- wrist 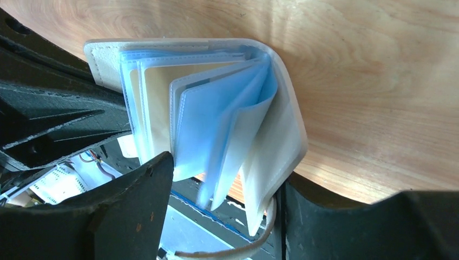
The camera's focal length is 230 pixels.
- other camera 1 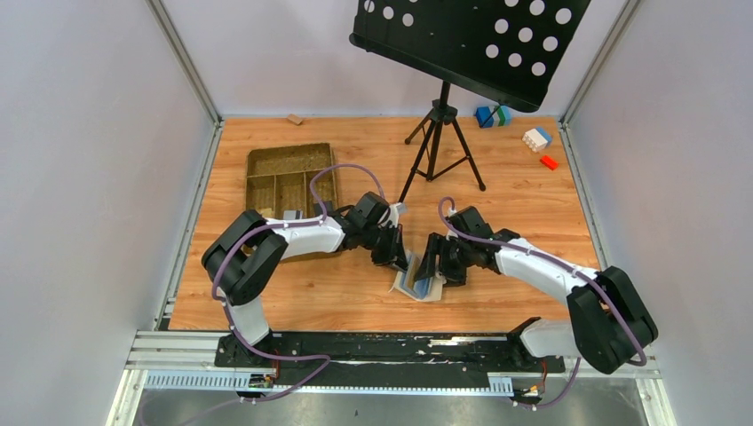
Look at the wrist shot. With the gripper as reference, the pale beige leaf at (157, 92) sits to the left.
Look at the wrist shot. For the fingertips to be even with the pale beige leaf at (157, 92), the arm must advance 0.7 centimeters.
